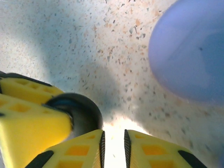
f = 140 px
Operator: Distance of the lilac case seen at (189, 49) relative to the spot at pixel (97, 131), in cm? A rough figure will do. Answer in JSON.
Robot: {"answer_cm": 7}
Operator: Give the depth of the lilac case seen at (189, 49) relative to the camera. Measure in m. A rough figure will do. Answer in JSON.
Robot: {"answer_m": 0.06}
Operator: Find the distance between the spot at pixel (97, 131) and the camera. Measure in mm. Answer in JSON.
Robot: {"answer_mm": 84}
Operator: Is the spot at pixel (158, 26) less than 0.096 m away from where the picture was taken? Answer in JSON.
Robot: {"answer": true}
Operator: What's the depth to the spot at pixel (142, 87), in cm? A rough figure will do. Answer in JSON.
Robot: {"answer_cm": 9}
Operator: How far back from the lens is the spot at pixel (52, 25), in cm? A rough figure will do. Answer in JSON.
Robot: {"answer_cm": 16}
